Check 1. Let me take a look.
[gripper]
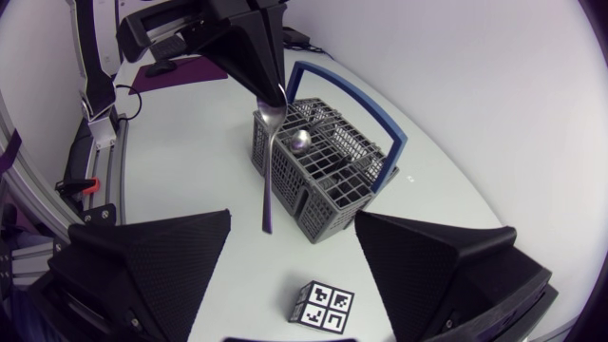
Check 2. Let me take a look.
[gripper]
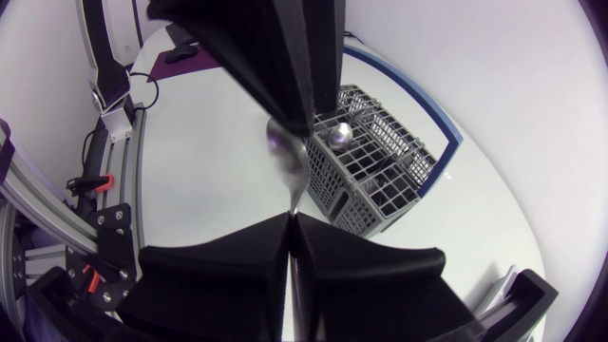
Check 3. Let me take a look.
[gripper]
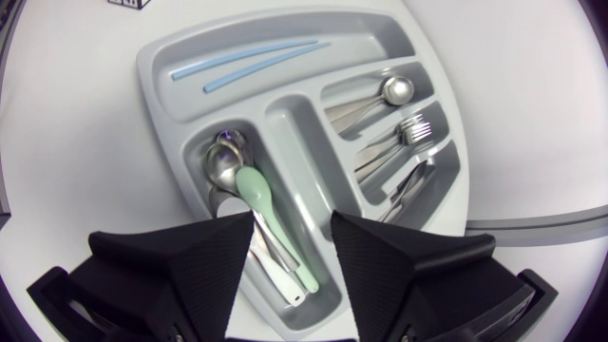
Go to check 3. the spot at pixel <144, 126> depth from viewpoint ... 149 millimeters
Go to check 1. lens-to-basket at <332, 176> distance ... 292 millimeters
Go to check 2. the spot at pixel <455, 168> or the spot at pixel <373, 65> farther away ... the spot at pixel <455, 168>
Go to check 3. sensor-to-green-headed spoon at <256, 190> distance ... 166 millimeters
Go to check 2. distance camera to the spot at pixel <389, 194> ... 230 millimeters
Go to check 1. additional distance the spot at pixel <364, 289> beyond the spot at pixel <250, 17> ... 181 millimeters
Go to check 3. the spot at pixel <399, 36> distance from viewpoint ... 273 millimeters
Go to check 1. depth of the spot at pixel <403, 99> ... 731 millimeters
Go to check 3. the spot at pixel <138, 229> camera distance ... 134 millimeters
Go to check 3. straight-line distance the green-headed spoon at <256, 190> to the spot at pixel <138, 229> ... 107 millimeters
